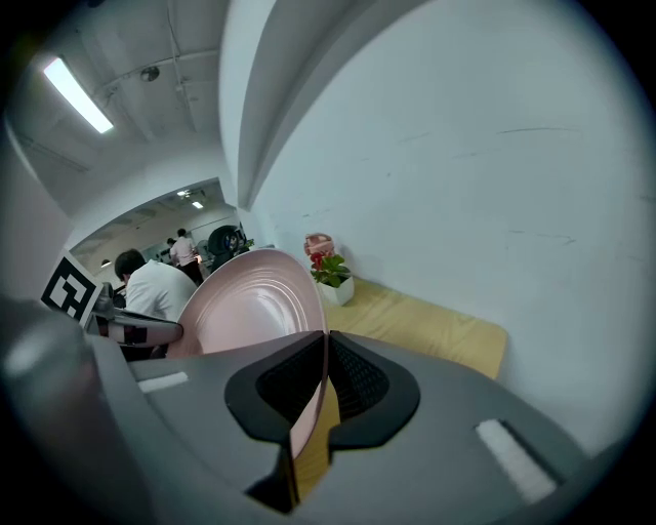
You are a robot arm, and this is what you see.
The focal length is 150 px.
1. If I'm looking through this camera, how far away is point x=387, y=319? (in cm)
31.1 cm
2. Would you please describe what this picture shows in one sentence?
A gripper holds a round pink dish near a wooden surface with a small potted flowering plant, beside a white wall in a room with people in the background.
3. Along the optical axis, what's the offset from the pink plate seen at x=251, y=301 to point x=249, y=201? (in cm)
184.6 cm
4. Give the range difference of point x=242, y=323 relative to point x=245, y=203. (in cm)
-206.8 cm
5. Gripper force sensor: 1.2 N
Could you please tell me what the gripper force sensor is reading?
The gripper force sensor reads 1.2 N.
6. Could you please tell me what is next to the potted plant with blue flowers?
The flowers on the potted plant are actually red, and a pinkish object is right by them.
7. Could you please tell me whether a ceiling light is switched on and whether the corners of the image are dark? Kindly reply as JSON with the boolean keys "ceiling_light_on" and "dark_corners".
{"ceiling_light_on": true, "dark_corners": true}
